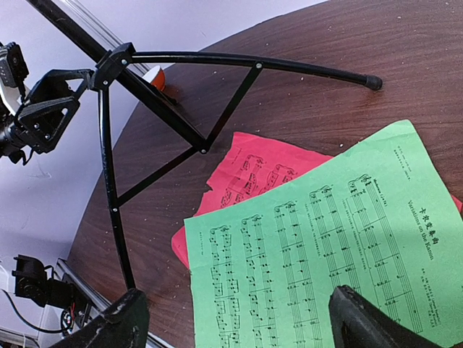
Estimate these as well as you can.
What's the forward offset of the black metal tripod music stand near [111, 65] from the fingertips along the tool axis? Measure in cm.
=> 19.4 cm
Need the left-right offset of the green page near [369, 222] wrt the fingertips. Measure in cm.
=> Right 12.3 cm
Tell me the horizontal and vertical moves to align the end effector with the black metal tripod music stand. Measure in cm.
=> Left 13.7 cm, up 10.4 cm
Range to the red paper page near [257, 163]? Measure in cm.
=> 31.4 cm
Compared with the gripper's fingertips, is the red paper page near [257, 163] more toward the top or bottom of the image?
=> Top
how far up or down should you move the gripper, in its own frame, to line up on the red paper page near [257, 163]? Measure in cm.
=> Down 2.7 cm
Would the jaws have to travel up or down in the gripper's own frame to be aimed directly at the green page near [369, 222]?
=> Down
